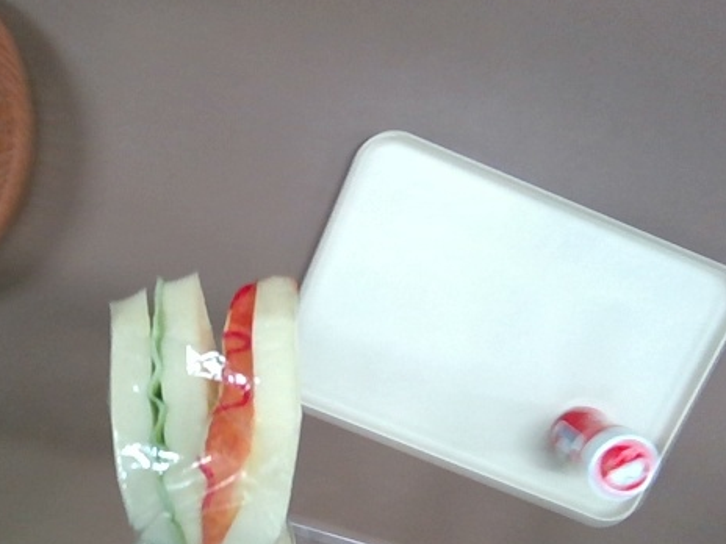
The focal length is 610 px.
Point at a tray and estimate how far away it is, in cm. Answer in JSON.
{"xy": [478, 307], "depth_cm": 55.6}
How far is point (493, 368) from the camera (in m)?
0.564
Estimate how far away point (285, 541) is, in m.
0.137
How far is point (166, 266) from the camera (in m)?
0.561
